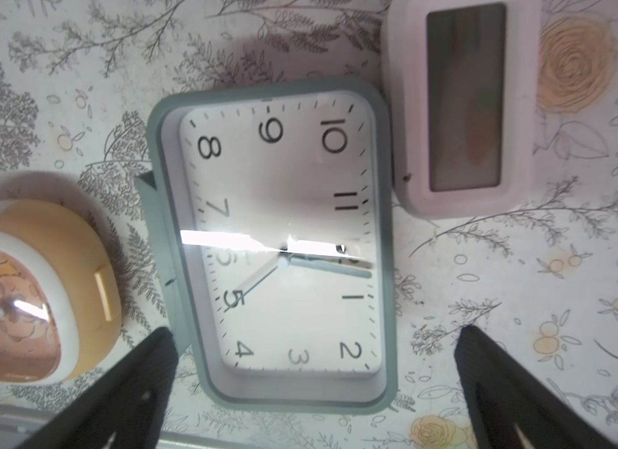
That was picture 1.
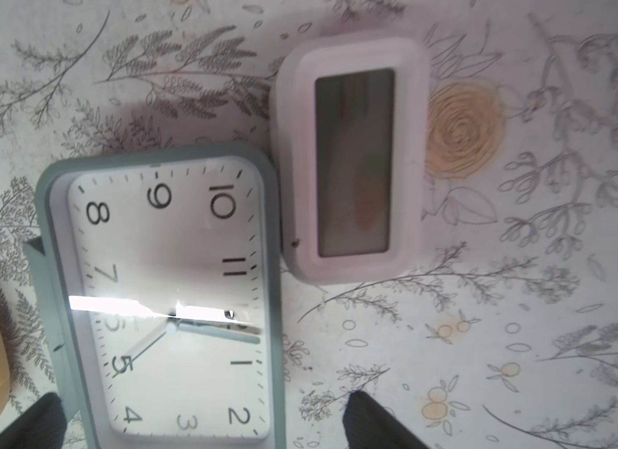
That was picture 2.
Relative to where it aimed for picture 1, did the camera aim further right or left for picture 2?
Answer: right
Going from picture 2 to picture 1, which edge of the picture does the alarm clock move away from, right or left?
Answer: left
